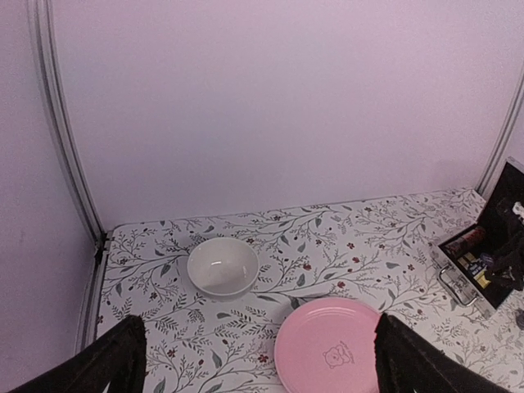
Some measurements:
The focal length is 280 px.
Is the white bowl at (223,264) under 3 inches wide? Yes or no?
No
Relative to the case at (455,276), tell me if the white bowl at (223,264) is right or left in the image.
left
